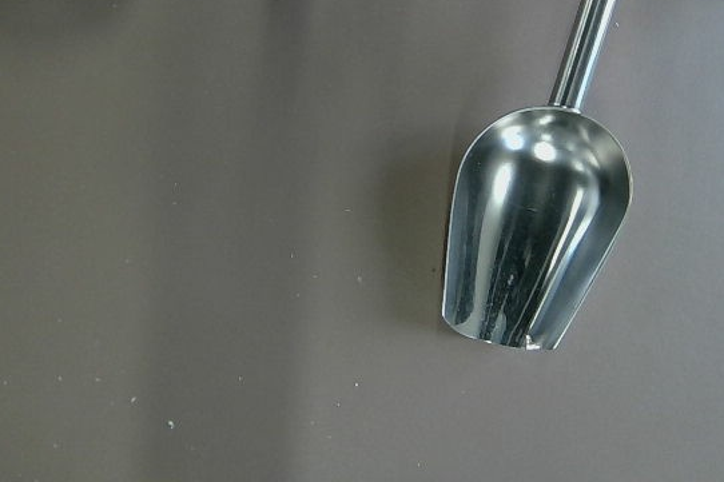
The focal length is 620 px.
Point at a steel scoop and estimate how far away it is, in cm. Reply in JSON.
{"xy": [536, 230], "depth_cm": 36.0}
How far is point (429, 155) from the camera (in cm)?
38.2
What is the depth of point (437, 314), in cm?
37.9
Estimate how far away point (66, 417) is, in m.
0.370
